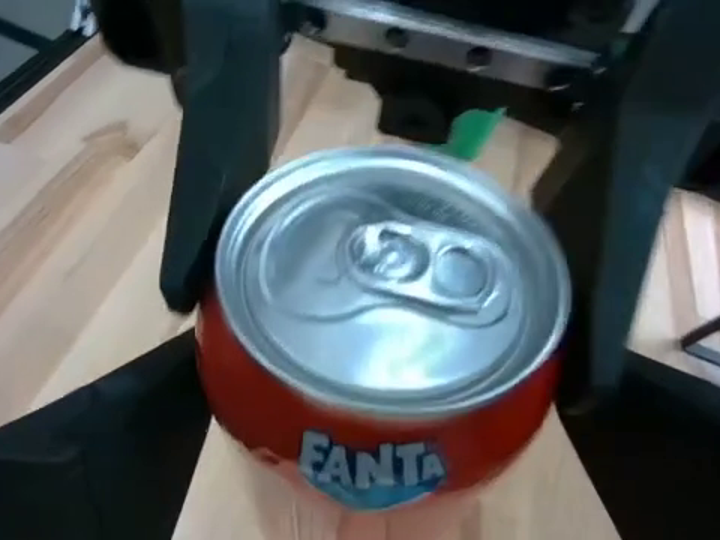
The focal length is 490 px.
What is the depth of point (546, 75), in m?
0.115
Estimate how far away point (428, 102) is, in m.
0.136
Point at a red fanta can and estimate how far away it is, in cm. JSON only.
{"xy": [386, 306], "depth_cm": 7.3}
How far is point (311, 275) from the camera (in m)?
0.075
